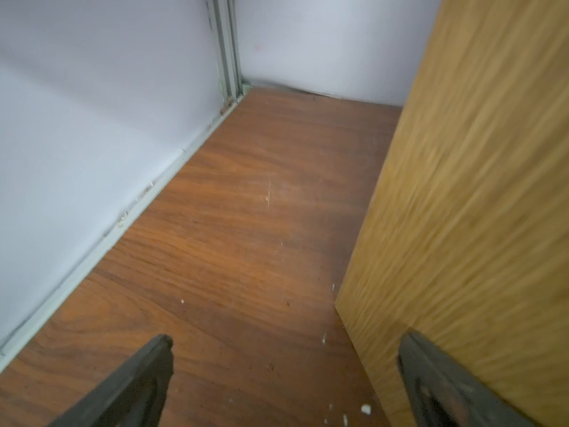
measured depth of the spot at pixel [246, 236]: 8.5 inches
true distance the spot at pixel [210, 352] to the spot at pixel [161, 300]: 2.1 inches
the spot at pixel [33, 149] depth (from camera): 7.6 inches
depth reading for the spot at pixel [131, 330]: 6.5 inches
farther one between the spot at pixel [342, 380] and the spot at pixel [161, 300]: The spot at pixel [161, 300]
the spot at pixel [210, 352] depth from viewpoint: 6.1 inches
